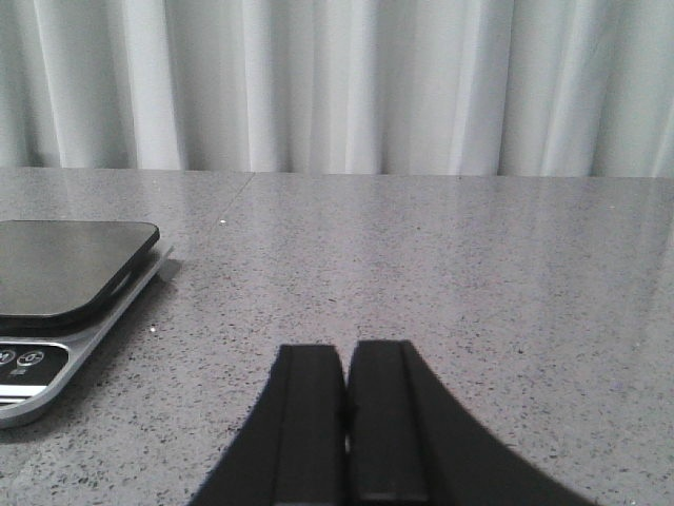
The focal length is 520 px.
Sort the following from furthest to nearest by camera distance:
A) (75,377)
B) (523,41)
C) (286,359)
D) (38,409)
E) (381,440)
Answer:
(523,41)
(75,377)
(38,409)
(286,359)
(381,440)

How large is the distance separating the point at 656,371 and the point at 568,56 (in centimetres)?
47.3

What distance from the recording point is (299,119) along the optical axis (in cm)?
70.3

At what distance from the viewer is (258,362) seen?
0.299m

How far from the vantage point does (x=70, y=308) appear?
0.929 ft

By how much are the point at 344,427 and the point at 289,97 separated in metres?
0.645

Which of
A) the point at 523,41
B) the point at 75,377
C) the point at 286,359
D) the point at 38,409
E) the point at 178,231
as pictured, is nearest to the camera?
the point at 286,359

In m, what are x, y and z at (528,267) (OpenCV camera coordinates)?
(0.158, 0.021, 0.423)

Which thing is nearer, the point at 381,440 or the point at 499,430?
the point at 381,440

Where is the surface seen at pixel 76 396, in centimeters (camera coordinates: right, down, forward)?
(-13.3, 8.0, 27.0)

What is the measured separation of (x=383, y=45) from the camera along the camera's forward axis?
0.657m

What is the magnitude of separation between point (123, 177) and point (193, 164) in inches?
3.65

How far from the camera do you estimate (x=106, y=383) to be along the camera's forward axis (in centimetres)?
28.0

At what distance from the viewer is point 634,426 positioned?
253 millimetres

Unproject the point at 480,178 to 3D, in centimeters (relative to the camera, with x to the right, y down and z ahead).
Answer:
(19.3, -8.1, 68.2)

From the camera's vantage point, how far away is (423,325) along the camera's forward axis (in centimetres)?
33.7

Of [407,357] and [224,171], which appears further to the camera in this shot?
[224,171]

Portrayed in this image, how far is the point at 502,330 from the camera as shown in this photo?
332 millimetres

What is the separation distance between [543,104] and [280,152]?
13.80 inches

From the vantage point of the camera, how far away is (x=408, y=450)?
0.078 meters

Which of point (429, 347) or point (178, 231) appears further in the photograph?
point (178, 231)

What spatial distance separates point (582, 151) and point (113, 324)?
0.619m

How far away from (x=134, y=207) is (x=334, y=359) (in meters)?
0.511
